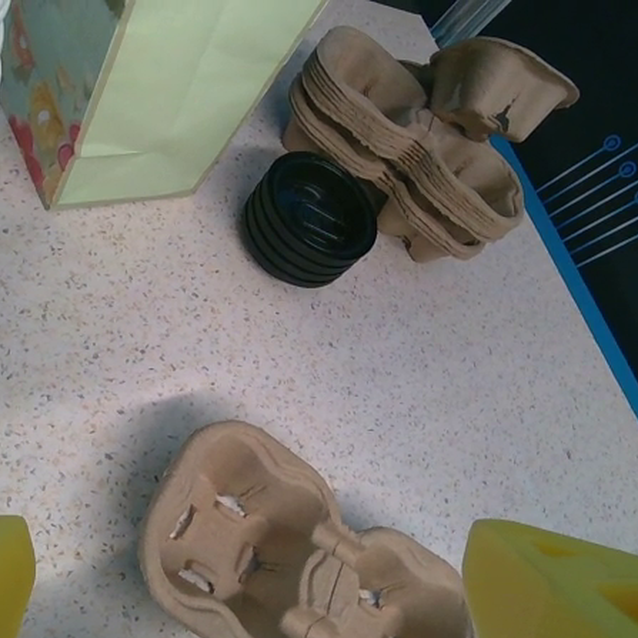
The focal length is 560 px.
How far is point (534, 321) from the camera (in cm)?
57.3
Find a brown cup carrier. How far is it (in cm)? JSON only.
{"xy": [494, 86], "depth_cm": 40.2}
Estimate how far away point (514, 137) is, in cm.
42.9
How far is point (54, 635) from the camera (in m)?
0.25
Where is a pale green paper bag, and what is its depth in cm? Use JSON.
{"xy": [127, 96], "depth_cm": 27.4}
